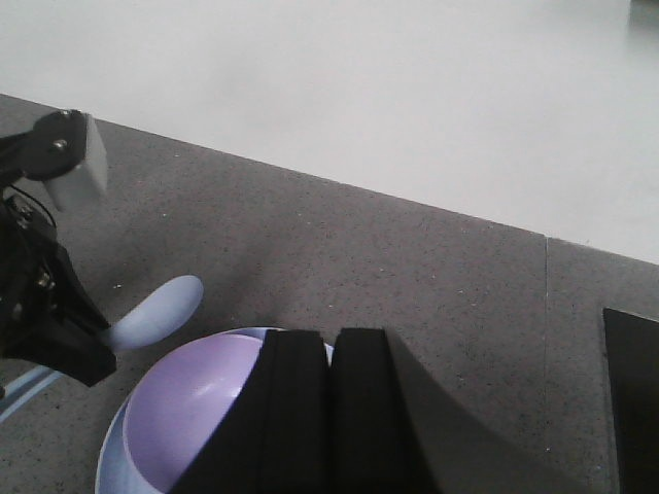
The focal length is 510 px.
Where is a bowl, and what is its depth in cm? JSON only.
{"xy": [183, 396], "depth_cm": 42.4}
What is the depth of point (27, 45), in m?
0.73
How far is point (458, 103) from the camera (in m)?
0.58
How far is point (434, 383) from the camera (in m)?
0.09
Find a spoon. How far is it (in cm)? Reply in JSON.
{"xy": [172, 304], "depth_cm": 30.2}
